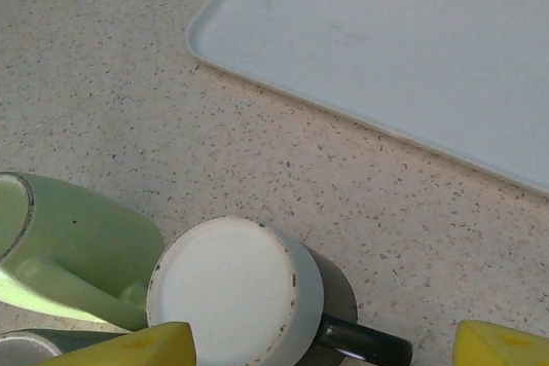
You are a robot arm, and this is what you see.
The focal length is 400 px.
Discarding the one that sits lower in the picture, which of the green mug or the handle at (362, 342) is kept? the green mug
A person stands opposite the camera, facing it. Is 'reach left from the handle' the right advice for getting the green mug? no
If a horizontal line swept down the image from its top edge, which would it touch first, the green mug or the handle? the green mug
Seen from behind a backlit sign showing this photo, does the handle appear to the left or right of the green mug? left
